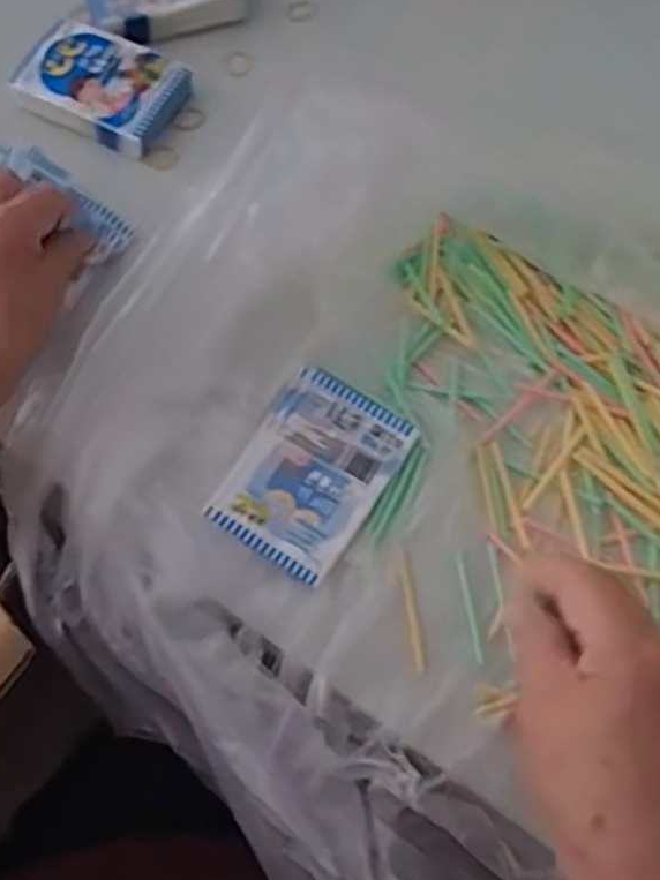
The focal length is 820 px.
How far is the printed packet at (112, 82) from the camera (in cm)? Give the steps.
Edge pixels: (30, 53), (176, 119)
Actual span ≈ 10.7 cm
Apparent span = sqrt((176 - 30)^2 + (119 - 53)^2) = 160 px
Depth = focal length * actual span / apparent span = 820 * 10.7 / 160 = 54.8 cm
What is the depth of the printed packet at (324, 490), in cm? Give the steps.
Edge pixels: (363, 393), (256, 554)
Actual span ≈ 10.5 cm
Apparent span = sqrt((363 - 256)^2 + (554 - 393)^2) = 193 px
Depth = focal length * actual span / apparent span = 820 * 10.5 / 193 = 44.6 cm
